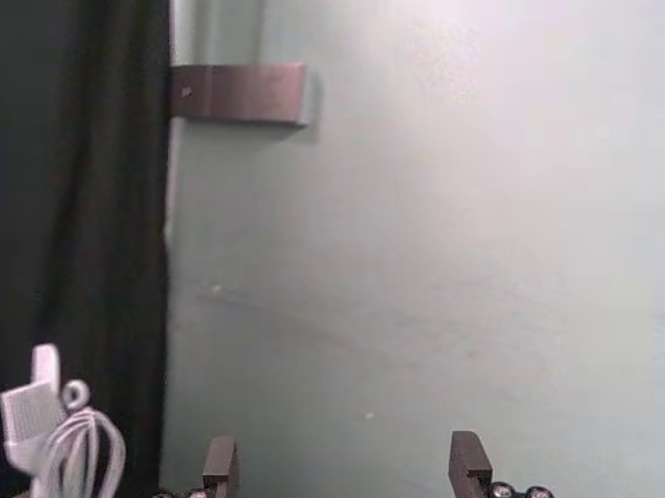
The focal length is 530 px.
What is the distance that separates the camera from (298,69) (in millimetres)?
794

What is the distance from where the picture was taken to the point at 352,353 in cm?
83.6

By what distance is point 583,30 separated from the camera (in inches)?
25.75

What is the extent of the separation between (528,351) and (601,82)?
1.147 feet

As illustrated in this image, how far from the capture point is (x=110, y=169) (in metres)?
0.89

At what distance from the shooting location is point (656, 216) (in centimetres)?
63.9

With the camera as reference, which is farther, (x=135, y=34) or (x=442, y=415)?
(x=135, y=34)

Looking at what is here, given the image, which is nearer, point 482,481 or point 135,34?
point 482,481

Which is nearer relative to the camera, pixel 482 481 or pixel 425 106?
pixel 482 481

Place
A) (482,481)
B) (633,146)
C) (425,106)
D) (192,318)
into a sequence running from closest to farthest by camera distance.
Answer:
(482,481) → (633,146) → (425,106) → (192,318)

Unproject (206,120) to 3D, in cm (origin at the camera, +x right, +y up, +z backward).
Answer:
(-22.4, 22.8, -93.0)

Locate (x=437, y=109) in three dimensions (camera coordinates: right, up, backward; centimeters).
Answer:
(14.5, 19.4, -74.4)

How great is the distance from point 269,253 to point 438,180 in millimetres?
309

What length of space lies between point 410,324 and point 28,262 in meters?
0.62

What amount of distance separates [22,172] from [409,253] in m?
0.61

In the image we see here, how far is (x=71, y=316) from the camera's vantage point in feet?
2.99

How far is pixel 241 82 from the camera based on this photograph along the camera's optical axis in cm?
84.5

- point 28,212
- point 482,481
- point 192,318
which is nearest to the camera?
point 482,481

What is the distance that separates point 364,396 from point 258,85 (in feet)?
1.70

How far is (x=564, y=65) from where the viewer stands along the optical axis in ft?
2.19

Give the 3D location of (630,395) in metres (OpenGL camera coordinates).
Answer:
(0.370, -0.182, -0.666)

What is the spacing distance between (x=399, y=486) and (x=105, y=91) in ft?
2.62

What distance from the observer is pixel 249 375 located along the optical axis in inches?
36.71
